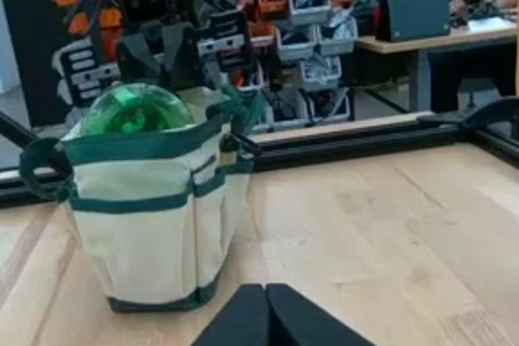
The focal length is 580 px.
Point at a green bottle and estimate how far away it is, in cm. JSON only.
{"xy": [136, 107], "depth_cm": 42.8}
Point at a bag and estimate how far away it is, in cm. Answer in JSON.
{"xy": [152, 193], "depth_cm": 41.7}
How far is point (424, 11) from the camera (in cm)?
217.3
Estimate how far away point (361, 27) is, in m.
2.35
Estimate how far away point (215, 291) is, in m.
0.49
